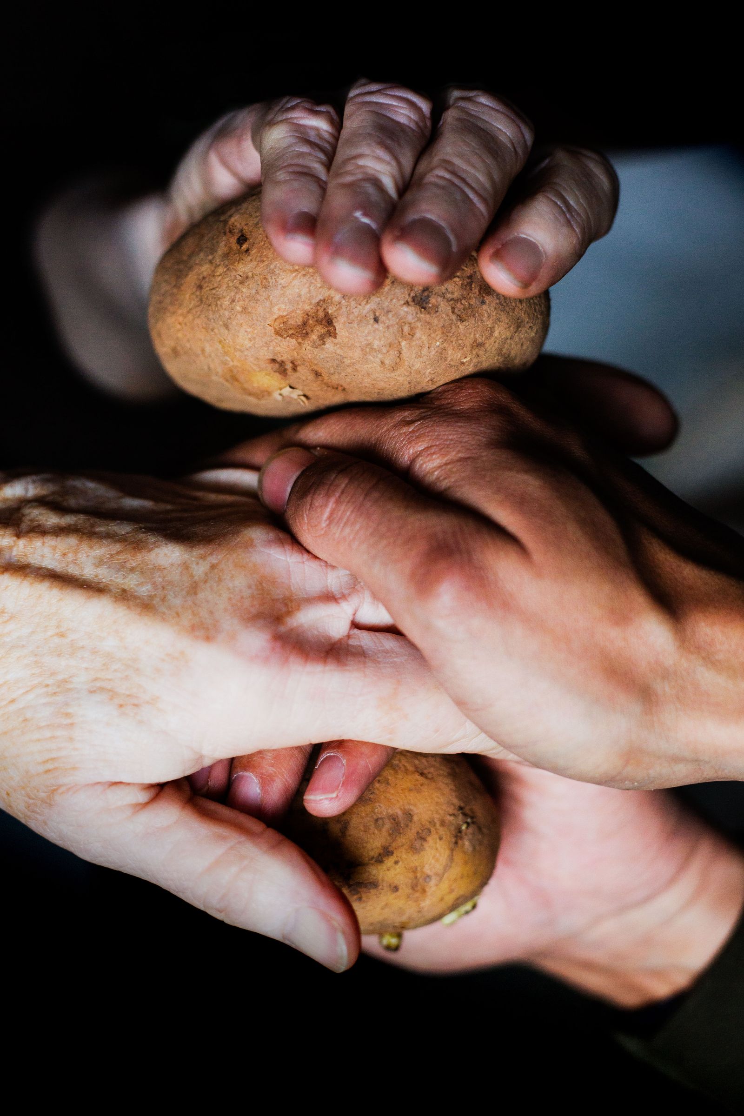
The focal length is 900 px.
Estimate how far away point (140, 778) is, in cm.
22.9
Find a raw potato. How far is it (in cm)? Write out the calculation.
Pixel: (317, 327)
Edge pixels: (149, 307), (538, 347)
Size in pixels = sqrt((538 - 149)^2 + (347 - 307)^2) = 391 px
Real size: about 10.5 cm
Distance = focal length * real size / size in pixels = 900 * 10.5 / 391 = 24.2 cm
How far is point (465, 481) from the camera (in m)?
0.213
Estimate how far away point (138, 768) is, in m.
0.228
